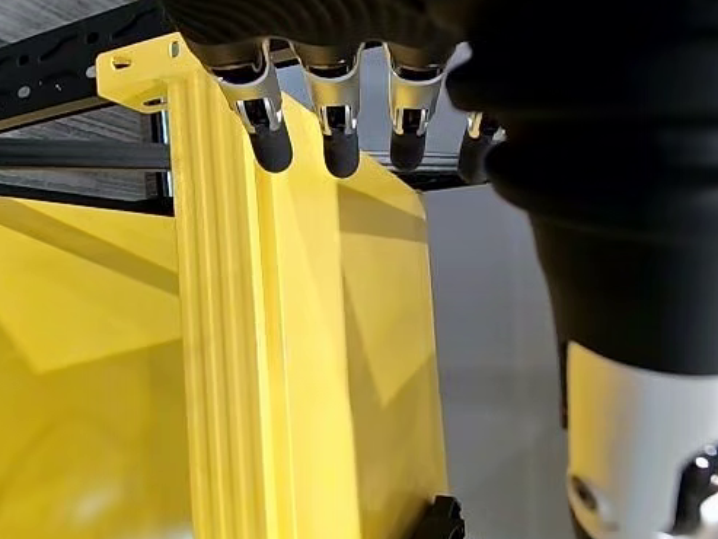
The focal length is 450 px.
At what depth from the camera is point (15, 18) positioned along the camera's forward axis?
0.643 meters

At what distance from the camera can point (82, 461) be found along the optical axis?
489 millimetres

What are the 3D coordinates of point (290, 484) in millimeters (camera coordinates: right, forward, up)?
(-34, 222, -105)

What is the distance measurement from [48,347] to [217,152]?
1.257 ft

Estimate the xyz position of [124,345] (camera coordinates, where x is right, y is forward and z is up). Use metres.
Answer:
(-0.286, 0.553, -0.093)

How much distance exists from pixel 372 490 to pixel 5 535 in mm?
357

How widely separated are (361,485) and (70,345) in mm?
369

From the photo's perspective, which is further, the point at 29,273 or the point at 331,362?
the point at 29,273

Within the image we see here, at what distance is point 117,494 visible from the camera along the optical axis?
52.0 centimetres

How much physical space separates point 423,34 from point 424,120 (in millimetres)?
87

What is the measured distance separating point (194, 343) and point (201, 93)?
0.124 metres

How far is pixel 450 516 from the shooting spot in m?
0.397

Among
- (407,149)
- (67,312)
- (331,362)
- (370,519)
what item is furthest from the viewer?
(67,312)

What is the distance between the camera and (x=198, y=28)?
0.295 feet

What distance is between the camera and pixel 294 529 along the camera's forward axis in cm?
22.1

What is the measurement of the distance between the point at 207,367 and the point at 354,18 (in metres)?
0.183

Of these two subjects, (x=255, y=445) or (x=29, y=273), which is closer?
(x=255, y=445)

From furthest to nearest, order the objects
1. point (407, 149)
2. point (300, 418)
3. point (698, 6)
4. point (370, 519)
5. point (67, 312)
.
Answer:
1. point (67, 312)
2. point (370, 519)
3. point (300, 418)
4. point (407, 149)
5. point (698, 6)

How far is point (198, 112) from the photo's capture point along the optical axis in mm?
229

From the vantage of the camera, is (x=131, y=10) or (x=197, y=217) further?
(x=131, y=10)

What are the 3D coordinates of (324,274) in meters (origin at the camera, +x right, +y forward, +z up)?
(-0.022, 0.286, -0.003)

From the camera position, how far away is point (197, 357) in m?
0.223

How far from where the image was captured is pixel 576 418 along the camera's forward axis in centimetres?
6.4
